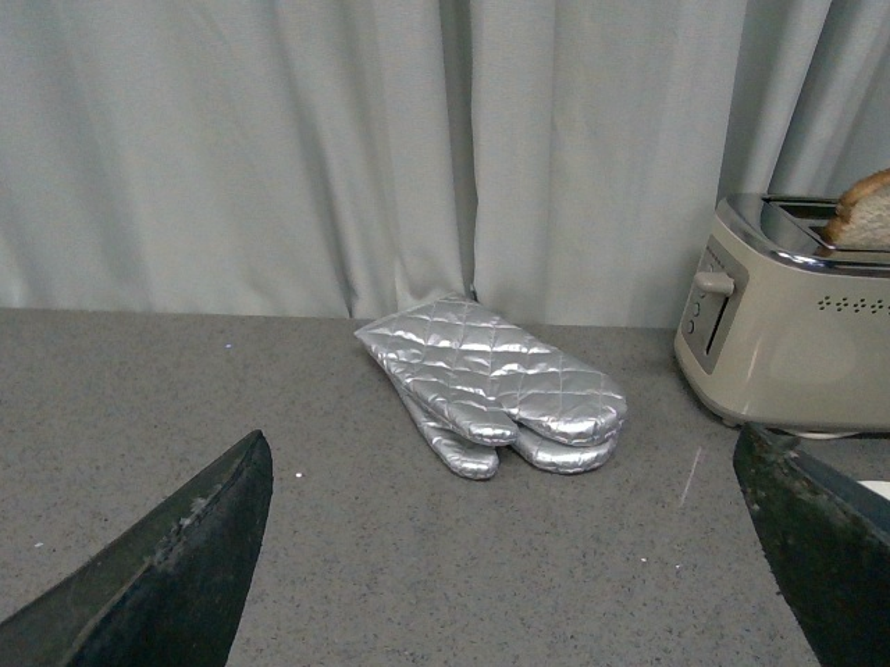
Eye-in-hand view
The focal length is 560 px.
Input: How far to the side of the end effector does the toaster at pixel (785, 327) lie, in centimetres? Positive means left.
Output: -27.3
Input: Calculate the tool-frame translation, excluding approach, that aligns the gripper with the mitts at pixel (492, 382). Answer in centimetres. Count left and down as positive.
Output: (-3.7, 23.8)
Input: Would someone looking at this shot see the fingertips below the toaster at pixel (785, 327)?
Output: Yes
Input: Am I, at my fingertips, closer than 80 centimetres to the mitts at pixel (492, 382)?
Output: Yes
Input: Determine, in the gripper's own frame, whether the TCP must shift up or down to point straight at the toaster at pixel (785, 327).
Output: down
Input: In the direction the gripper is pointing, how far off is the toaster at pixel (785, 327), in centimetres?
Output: 32.3
